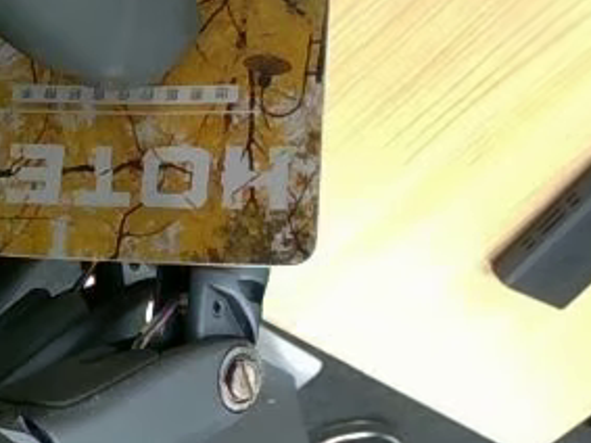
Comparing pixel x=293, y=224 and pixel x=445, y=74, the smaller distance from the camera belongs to pixel x=293, y=224.
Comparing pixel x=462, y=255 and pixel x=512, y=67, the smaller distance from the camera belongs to pixel x=512, y=67.
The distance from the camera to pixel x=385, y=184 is 361 mm.
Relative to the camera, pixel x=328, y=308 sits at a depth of 399 mm.
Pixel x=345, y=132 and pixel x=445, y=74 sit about 41 mm from each other.
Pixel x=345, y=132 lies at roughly 335 mm from the camera.
